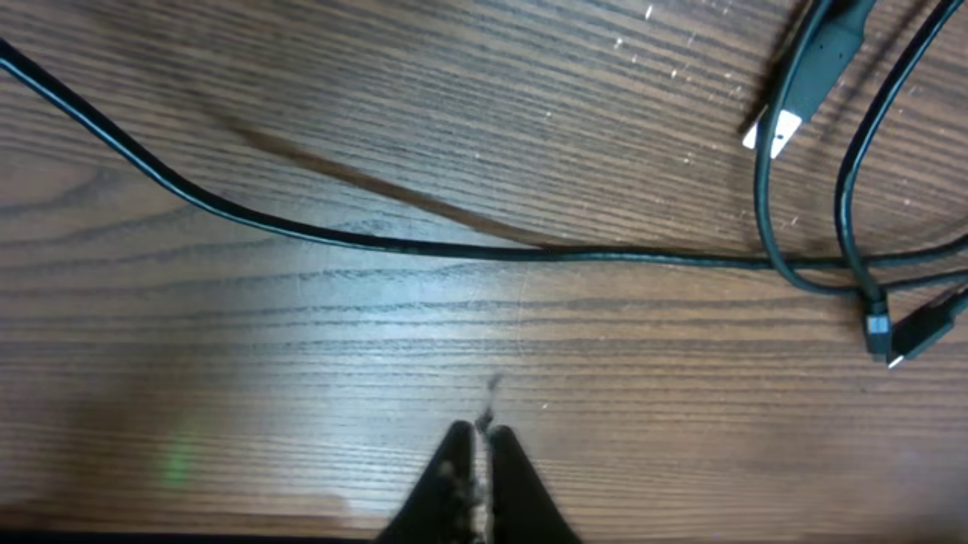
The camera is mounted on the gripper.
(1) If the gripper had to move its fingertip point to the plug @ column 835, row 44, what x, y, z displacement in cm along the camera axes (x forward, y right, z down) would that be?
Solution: (4.2, 9.9, -9.8)
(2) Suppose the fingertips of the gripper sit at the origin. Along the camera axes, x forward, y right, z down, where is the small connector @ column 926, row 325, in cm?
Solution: (11.4, 19.1, -1.1)
